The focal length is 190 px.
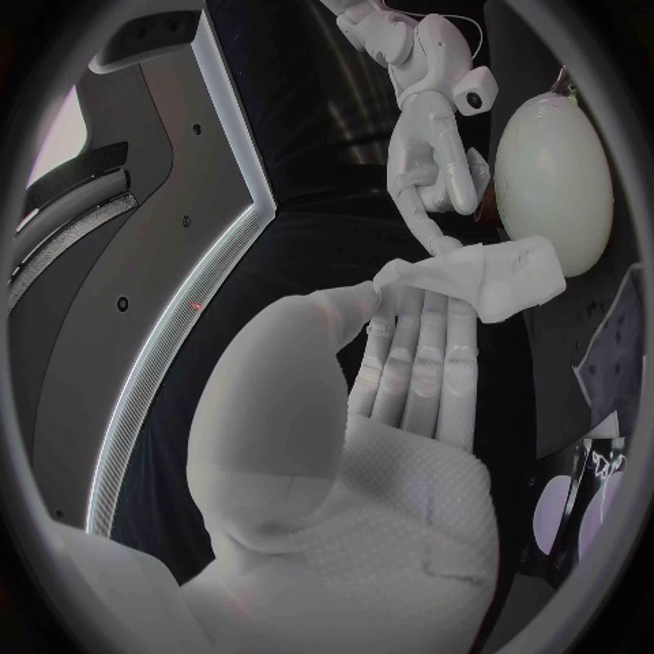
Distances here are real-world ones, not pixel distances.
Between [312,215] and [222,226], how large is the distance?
2.127 feet

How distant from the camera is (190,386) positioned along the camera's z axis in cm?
80.3

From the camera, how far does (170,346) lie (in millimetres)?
923

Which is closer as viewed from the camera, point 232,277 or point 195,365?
point 195,365

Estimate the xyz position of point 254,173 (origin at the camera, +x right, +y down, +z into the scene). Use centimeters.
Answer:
(-59.7, -97.9, 120.3)

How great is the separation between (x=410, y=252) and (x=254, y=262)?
98.0 centimetres

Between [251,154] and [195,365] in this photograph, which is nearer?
[195,365]

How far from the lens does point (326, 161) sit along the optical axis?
1088 millimetres

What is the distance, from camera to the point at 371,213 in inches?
41.61

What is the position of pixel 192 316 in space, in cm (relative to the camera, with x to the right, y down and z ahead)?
(-89.5, -6.0, 101.9)

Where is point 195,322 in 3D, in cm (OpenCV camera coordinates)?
(-88.8, -3.2, 104.0)

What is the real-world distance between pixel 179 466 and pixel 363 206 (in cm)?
154.2

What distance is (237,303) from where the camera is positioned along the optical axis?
1009mm

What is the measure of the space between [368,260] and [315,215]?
604 millimetres

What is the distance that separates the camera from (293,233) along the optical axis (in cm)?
120.6

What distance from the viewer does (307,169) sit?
117.2cm

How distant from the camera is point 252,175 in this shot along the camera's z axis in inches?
47.10

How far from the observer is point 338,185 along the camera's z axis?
1.156 m

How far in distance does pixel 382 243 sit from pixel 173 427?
134.3cm

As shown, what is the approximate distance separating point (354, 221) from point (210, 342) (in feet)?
3.391
